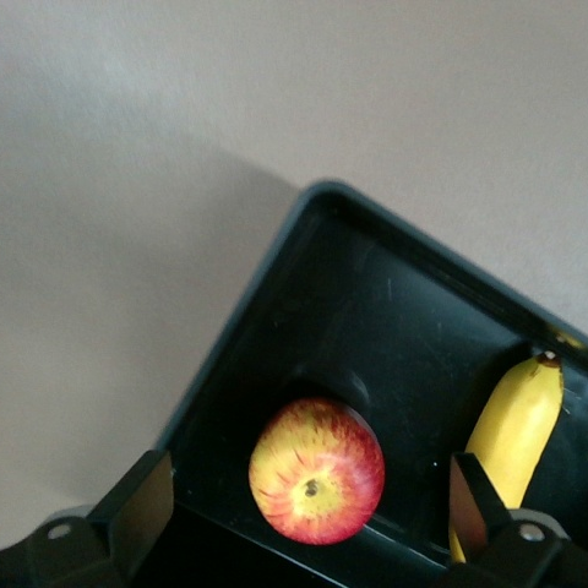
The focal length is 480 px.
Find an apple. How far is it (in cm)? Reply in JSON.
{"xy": [315, 468], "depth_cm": 23.9}
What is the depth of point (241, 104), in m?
0.269
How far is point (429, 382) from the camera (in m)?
0.301
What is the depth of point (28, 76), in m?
0.264
